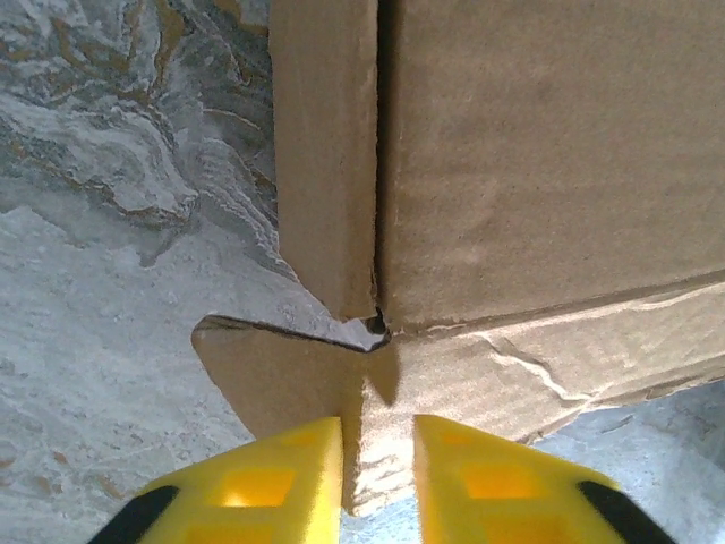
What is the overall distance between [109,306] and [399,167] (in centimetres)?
8.7

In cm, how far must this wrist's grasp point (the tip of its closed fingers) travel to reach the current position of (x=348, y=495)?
1.9

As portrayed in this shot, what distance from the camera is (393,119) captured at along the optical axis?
7.4 centimetres

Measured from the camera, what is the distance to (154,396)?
0.423 feet

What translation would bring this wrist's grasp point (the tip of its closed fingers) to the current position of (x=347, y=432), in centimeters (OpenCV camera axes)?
(-0.6, -0.1, 0.2)

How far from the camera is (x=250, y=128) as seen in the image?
113mm

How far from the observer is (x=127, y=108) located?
0.10 m

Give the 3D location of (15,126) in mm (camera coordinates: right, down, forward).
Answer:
(-76, -31, 94)

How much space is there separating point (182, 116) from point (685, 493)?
1.302 ft

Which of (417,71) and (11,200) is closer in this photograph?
(417,71)

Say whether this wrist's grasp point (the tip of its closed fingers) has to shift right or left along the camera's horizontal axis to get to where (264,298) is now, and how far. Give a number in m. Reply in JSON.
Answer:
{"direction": "left", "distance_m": 0.032}

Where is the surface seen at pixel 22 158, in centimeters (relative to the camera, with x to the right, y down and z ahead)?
(-7.6, -2.5, 9.7)

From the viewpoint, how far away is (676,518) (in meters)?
0.33

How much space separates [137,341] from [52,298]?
0.02 metres

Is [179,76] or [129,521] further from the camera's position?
[179,76]

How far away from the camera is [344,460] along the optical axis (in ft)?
0.32

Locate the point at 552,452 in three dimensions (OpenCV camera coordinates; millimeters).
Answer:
(95, 92, 226)

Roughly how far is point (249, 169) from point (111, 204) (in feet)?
0.11

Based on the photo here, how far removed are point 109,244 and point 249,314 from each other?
42 millimetres

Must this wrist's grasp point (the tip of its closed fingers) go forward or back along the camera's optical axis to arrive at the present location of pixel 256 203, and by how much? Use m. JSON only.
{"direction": "forward", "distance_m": 0.028}

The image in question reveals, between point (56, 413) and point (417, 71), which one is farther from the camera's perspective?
point (56, 413)

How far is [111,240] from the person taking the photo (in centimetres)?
11.0

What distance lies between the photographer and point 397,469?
0.10 metres

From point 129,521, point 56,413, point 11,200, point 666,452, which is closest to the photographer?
point 129,521

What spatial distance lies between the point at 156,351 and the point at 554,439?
0.632 ft

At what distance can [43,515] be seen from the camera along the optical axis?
0.421ft

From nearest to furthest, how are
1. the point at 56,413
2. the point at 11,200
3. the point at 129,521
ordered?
the point at 129,521 → the point at 11,200 → the point at 56,413
